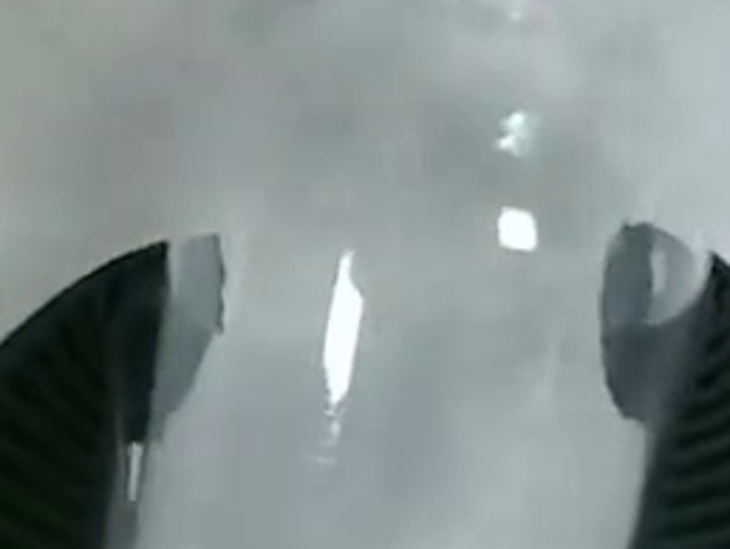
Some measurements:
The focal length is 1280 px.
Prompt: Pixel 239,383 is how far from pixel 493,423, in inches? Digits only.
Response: 1.1

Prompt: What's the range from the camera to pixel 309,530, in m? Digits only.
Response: 0.155

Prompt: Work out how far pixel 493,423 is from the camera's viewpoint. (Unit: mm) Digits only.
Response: 148

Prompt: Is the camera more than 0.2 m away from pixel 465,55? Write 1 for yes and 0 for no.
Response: 0

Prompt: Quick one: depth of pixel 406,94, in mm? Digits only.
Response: 132

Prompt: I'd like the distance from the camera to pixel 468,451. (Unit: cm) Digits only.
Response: 15.0

